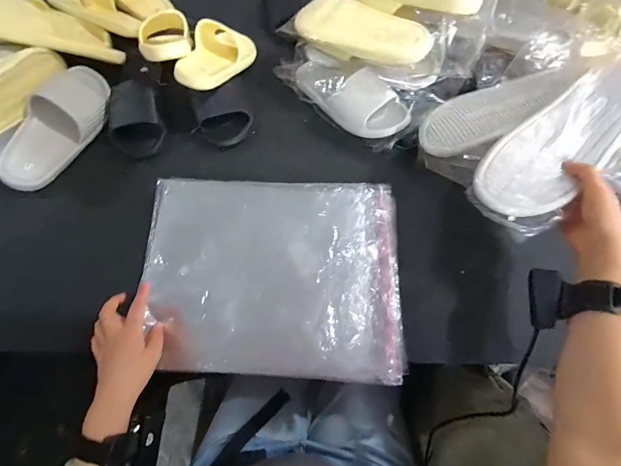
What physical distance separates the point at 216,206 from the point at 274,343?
0.240 metres

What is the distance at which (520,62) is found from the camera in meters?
0.566

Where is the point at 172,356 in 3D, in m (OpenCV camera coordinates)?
(-0.202, 0.180, 0.487)

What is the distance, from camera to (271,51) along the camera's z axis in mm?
717

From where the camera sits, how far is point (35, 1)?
689 millimetres

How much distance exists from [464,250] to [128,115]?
0.640m

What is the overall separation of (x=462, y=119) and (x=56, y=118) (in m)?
0.695

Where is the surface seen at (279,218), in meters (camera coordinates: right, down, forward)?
(-0.050, -0.023, 0.542)

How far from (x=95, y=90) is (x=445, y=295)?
722 millimetres

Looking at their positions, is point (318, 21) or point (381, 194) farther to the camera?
point (318, 21)

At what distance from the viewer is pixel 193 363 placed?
0.473 metres

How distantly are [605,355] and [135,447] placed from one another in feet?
1.767

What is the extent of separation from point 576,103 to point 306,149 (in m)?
0.412

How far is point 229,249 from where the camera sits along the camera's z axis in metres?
0.524

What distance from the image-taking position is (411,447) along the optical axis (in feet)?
1.947

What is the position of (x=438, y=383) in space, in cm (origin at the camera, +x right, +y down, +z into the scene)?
(23.5, 27.6, 61.4)

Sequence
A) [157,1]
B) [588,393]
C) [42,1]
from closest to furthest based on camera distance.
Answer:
1. [588,393]
2. [42,1]
3. [157,1]

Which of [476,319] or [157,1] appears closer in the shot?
[476,319]

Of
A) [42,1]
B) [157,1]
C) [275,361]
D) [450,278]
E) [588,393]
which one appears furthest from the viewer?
[157,1]

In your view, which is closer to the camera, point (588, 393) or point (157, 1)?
point (588, 393)

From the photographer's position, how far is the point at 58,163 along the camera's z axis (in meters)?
0.611

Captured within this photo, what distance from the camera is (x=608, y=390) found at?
0.326 meters

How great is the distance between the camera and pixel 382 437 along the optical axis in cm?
58.1
